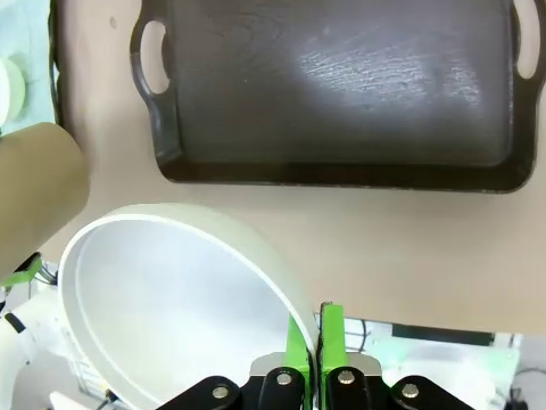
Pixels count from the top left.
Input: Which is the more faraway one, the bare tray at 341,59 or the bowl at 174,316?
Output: The bare tray.
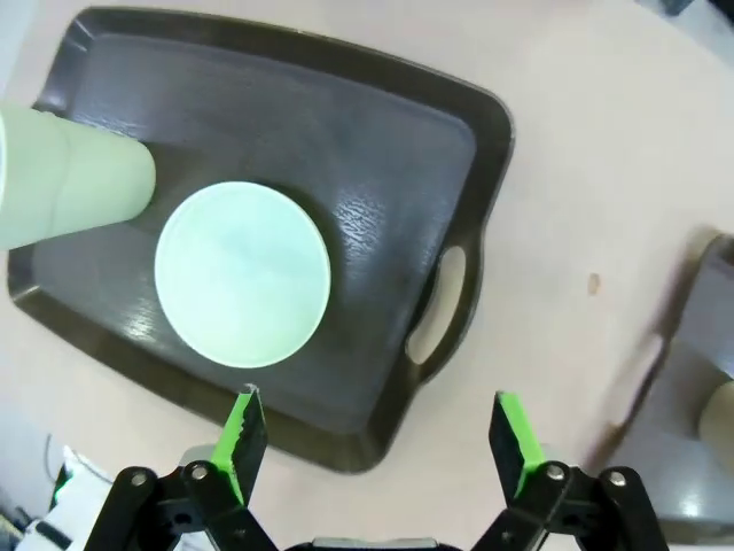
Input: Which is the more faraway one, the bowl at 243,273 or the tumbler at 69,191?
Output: The bowl.
